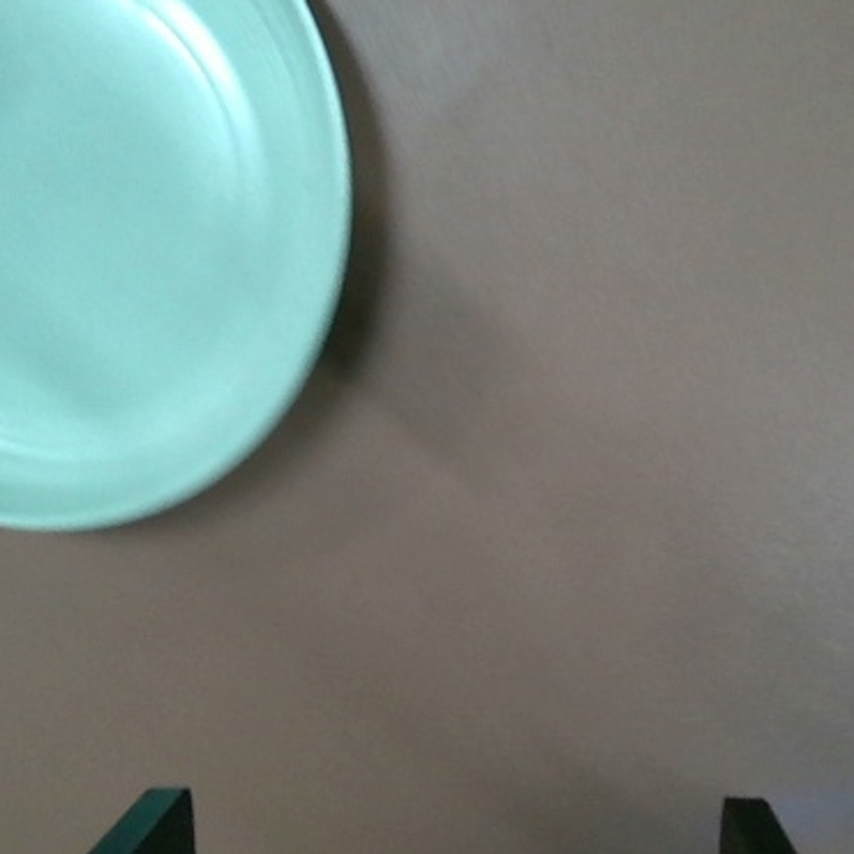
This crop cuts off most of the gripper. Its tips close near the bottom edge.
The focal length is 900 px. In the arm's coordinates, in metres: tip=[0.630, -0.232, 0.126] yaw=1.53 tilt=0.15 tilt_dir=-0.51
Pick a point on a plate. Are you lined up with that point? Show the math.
Plate: pixel (58, 250)
Spot straight below the gripper: (509, 613)
Error right in the image: about -0.134 m
Error up in the image: about 0.118 m
Image right, in the arm's axes = (cos(yaw), sin(yaw)) = (cos(1.53), sin(1.53)) = (0.041, 0.999)
Image up, in the arm's axes = (-sin(yaw), cos(yaw)) = (-0.999, 0.041)
Move = error right * image right + error up * image up = -0.134 * (0.041, 0.999) + 0.118 * (-0.999, 0.041) = (-0.123, -0.129) m
Target = tip + move = (0.630, -0.232) + (-0.123, -0.129) = (0.507, -0.361) m
Distance to move = sqrt((-0.123)^2 + (-0.129)^2) = 0.178 m
Lined up (within 0.02 m)? 0.178 >= 0.02, so no
